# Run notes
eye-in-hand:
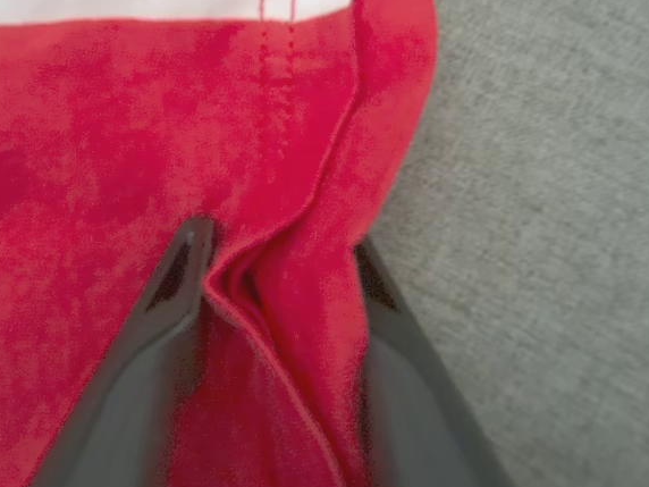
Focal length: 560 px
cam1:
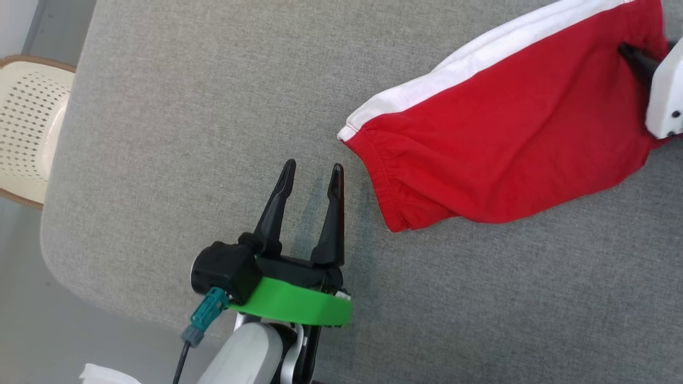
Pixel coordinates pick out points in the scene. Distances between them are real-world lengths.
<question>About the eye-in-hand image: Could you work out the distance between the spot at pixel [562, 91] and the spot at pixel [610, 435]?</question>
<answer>5.3 centimetres</answer>
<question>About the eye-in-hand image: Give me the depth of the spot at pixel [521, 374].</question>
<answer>8.8 centimetres</answer>
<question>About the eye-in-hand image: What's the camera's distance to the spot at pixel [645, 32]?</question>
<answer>10.3 centimetres</answer>
